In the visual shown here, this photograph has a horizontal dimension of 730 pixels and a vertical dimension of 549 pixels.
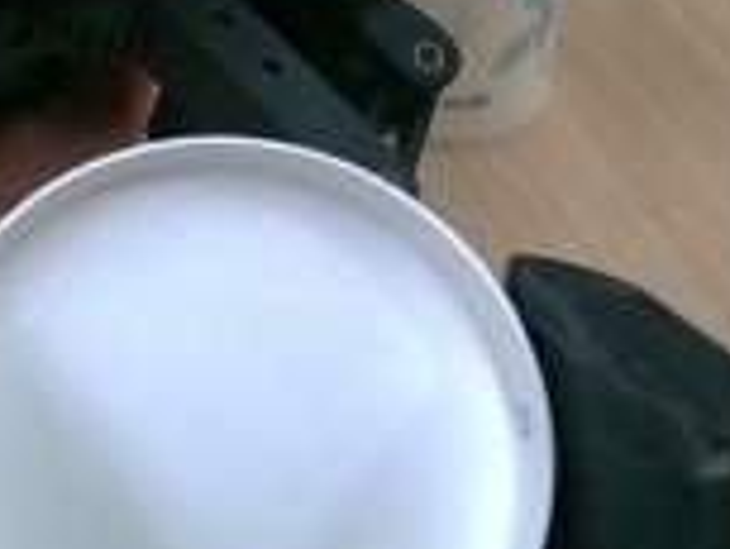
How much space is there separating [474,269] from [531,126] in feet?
0.874

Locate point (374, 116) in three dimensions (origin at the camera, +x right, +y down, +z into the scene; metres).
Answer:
(0.001, -0.024, 0.160)

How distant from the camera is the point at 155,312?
0.263 ft

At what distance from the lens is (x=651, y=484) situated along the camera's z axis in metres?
0.080

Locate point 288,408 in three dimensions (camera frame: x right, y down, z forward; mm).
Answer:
(-7, 11, 90)

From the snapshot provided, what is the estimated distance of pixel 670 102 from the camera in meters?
0.359

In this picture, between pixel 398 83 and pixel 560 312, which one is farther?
pixel 398 83

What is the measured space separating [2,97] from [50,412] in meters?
0.100

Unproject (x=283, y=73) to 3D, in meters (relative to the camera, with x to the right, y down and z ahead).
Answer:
(-0.012, -0.029, 0.149)

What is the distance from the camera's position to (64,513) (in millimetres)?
75

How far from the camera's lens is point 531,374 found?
9.0cm

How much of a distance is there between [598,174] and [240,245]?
26.4cm

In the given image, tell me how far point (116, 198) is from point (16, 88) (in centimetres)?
8.7

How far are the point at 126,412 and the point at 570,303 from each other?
0.039m

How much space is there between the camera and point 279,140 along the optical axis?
145 millimetres

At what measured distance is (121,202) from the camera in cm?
8.5

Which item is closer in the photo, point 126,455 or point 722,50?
point 126,455

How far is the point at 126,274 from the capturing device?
8.1 centimetres

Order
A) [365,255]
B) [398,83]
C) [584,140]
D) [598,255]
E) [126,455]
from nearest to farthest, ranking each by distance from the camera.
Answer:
1. [126,455]
2. [365,255]
3. [398,83]
4. [598,255]
5. [584,140]

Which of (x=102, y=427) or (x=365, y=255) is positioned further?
(x=365, y=255)

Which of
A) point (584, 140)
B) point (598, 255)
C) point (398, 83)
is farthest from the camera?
point (584, 140)

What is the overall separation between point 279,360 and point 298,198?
0.018 meters

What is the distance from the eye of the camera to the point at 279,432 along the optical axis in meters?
0.087
